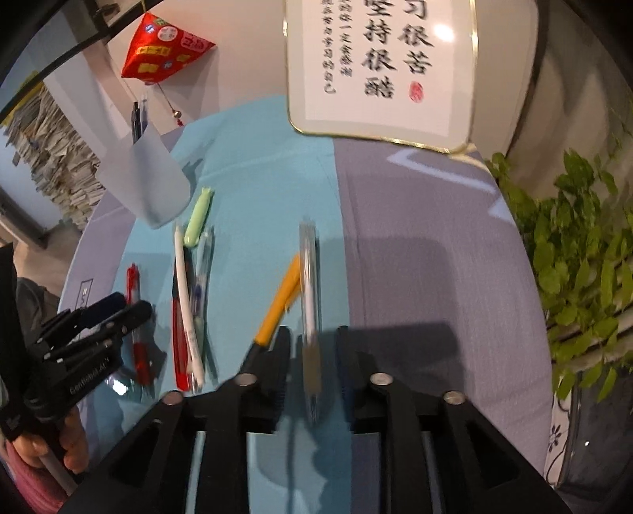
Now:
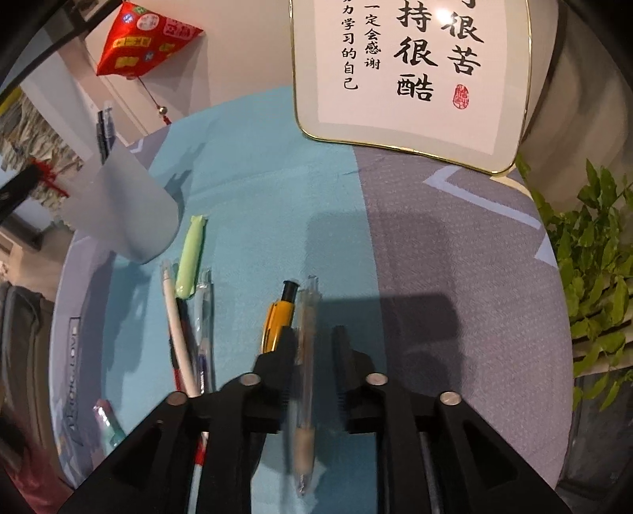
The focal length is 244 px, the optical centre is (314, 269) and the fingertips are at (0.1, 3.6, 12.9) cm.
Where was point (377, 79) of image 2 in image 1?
[350, 83]
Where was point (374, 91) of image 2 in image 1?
[347, 93]
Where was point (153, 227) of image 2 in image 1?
[170, 194]
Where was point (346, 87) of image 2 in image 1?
[326, 91]
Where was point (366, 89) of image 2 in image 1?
[342, 92]
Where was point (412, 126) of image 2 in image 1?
[378, 119]
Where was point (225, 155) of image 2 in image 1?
[231, 147]
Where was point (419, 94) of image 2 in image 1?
[383, 93]
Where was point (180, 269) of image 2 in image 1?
[189, 225]
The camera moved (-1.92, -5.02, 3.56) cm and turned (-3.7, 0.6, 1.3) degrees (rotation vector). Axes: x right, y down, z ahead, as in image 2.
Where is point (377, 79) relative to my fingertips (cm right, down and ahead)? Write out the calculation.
Match in image 1: (350, 83)
Lens distortion: too large to triangulate
Depth ~ 13.8 cm
Right of the camera ~ 4.7 cm
Down from the camera ~ -14.4 cm
From the fingertips = (right, down, depth) - fingertips = (4.7, -14.4, 13.8) - (0.1, 3.6, 12.9) = (4.6, -18.0, 0.9) cm
Between the fingers? no
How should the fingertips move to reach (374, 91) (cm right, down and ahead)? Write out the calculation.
Match in image 1: (347, 93)
Lens distortion: too large to triangulate
Depth ~ 14.7 cm
Right of the camera ~ 4.6 cm
Down from the camera ~ -13.7 cm
From the fingertips = (right, down, depth) - fingertips = (4.6, -13.7, 14.7) - (0.1, 3.6, 12.9) = (4.5, -17.3, 1.8) cm
Between the fingers? no
